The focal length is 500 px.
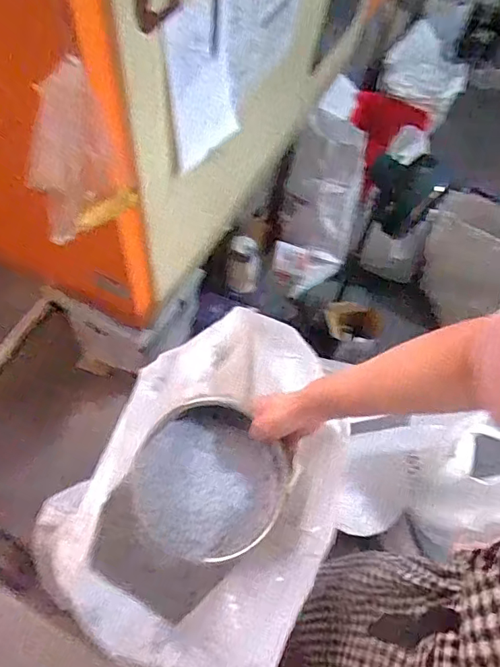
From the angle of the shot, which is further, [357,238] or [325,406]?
[357,238]

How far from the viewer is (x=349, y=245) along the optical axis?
2.364 metres

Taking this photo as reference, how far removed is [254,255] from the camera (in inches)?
80.12

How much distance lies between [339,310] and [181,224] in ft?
2.526

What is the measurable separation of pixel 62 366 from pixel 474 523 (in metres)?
1.741

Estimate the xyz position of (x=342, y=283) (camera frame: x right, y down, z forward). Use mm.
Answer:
(464, -251, 2517)

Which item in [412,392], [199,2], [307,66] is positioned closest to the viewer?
[412,392]

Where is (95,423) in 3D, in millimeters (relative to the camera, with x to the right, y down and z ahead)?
(-697, 405, 2265)

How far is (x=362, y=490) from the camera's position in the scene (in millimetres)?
1003

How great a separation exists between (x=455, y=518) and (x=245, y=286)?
1.361 metres

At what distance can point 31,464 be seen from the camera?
2135mm

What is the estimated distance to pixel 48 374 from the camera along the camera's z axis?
2123 millimetres

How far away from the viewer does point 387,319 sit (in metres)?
2.258

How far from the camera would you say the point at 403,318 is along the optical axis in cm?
226.3

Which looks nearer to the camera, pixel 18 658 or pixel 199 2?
pixel 199 2

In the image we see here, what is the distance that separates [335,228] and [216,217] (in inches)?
22.58

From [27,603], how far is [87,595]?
673 millimetres

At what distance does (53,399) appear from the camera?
2166mm

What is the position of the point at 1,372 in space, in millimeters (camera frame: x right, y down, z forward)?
(-1016, 158, 2051)

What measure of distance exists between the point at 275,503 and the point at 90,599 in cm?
22.9

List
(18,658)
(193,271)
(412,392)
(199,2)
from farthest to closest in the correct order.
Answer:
1. (193,271)
2. (18,658)
3. (199,2)
4. (412,392)

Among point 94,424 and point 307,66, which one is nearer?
point 307,66

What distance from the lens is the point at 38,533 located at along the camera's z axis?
1.326 metres
